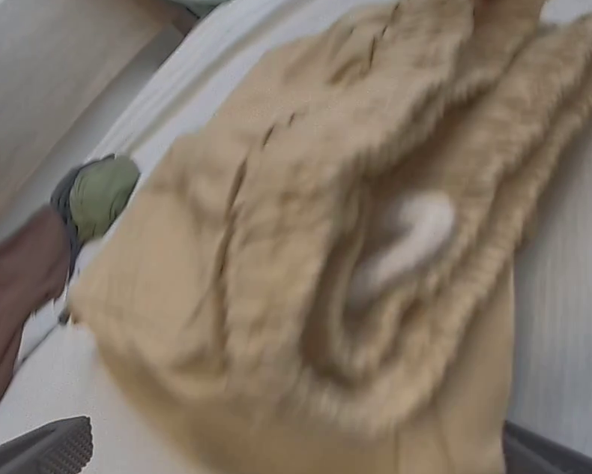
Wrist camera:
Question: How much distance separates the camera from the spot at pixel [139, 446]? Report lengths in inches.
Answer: 6 in

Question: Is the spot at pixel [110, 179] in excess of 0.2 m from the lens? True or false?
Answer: true

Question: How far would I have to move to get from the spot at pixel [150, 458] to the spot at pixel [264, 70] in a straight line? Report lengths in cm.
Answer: 24 cm

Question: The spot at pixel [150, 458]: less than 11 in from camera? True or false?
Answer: true

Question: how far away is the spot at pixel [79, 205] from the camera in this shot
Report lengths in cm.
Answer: 42 cm

